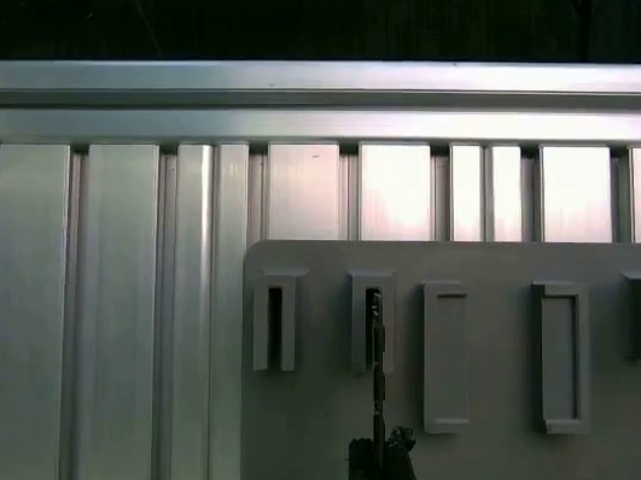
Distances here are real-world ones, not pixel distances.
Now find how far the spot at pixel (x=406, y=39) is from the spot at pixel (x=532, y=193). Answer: Approximately 0.923 metres
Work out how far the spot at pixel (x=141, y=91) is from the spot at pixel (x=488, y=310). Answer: Approximately 0.176 metres
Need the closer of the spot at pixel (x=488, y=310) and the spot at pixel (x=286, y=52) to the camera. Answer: The spot at pixel (x=488, y=310)
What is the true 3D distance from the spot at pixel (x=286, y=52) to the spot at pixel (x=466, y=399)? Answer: Approximately 0.979 metres
